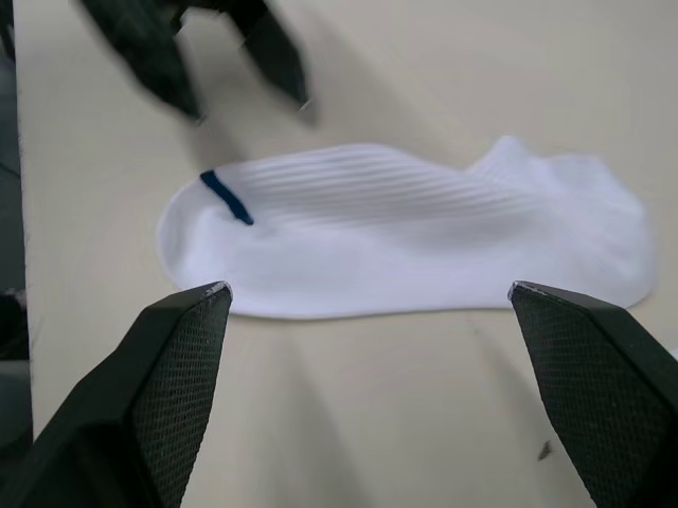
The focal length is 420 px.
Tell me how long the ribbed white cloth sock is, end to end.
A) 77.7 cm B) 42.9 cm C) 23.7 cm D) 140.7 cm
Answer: C
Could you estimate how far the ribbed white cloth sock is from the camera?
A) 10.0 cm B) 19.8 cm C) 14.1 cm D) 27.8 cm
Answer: B
